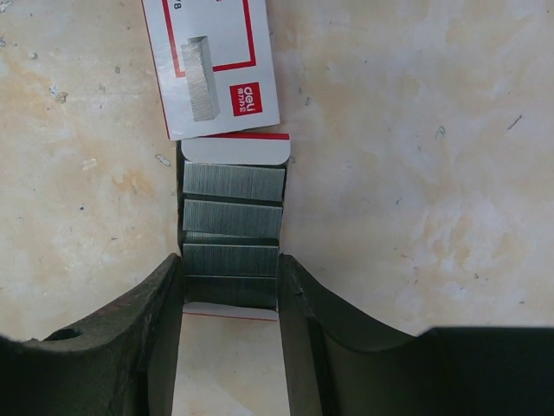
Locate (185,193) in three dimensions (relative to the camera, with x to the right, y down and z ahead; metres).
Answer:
(-0.033, -0.005, 0.132)

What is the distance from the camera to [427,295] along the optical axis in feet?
0.56

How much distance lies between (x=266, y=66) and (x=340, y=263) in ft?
0.28

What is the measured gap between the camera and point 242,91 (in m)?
0.12

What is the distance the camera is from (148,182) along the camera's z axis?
138 millimetres

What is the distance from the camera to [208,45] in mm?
119

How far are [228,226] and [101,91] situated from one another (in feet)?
0.21

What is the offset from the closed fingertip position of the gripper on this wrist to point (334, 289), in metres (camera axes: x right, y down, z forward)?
(0.042, 0.014, 0.016)

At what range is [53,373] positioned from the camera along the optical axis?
4.2 centimetres

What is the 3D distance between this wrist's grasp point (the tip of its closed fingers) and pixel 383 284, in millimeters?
67

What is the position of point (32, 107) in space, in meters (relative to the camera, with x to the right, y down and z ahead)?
(-0.087, -0.035, 0.125)

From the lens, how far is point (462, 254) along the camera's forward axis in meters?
0.17

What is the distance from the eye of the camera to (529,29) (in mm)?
148

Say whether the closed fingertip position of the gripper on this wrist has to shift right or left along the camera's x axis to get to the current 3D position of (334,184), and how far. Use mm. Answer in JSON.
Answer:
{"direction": "right", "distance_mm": 40}

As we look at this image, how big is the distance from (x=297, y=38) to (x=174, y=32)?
0.04 meters

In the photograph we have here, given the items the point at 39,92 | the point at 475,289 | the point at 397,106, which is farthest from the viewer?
the point at 475,289

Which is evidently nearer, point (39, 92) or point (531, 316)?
point (39, 92)

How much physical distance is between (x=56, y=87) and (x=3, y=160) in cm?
3.4

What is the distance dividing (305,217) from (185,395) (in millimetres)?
98

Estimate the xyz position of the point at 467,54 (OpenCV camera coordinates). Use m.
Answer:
(0.071, -0.058, 0.147)

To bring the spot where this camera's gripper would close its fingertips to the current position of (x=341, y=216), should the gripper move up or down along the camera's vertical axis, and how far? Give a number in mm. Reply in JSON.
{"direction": "up", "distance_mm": 18}

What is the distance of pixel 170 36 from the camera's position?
11.6cm

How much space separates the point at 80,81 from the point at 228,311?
99 mm

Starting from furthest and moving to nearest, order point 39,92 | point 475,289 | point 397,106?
point 475,289 > point 397,106 > point 39,92

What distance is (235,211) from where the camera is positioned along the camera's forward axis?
0.13 meters

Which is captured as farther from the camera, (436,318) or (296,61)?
(436,318)

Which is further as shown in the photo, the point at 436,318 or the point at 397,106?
the point at 436,318
